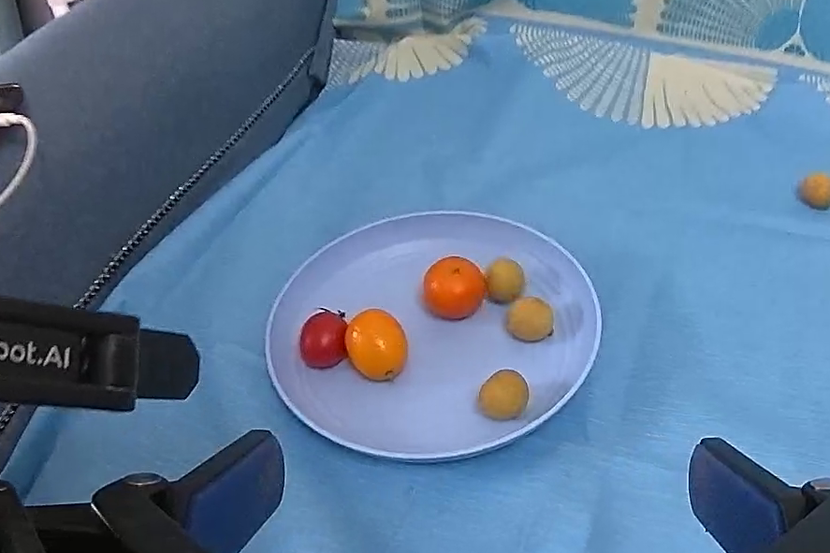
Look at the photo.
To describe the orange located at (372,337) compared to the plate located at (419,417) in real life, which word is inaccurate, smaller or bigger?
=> Bigger.
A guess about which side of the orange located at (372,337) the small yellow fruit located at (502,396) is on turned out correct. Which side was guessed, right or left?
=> Right.
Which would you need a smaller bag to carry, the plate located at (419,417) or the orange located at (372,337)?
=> The orange.
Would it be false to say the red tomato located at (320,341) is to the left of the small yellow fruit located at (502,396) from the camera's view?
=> No.
